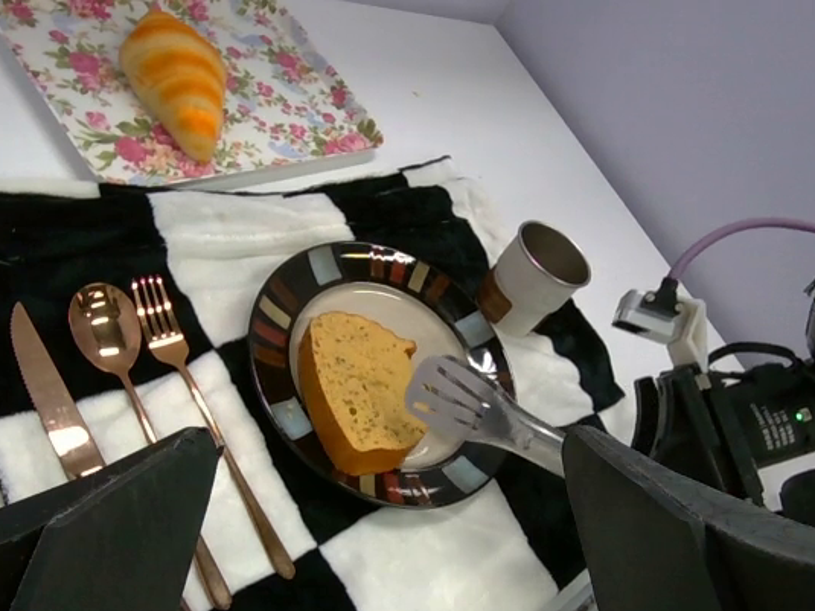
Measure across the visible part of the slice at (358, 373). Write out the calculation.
Actual size ≈ 11.8 cm
Edge pixels: (351, 314), (371, 473)
Size in the image = √((371 - 351)² + (473 - 314)²) = 160 px
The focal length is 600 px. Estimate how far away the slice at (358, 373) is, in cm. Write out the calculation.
Depth = focal length · actual size / size in the image = 600 · 11.8 / 160 = 44.2 cm
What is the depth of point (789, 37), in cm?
66.9
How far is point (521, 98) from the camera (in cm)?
83.4
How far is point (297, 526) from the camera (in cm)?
37.3
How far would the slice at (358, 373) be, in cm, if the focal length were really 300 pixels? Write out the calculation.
Depth = focal length · actual size / size in the image = 300 · 11.8 / 160 = 22.1 cm
